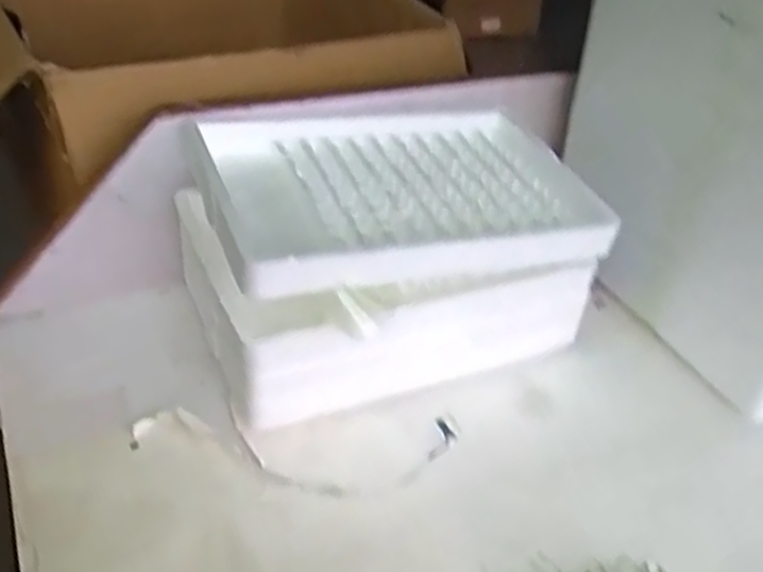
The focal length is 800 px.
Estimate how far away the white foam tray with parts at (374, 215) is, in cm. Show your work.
Opposite edges: (208, 218), (606, 204)
Physical span ~ 25.3 cm
Span in pixels = sqrt((606 - 208)**2 + (218 - 204)**2) = 398 px
Depth = focal length * physical span / span in pixels = 800 * 25.3 / 398 = 50.9 cm
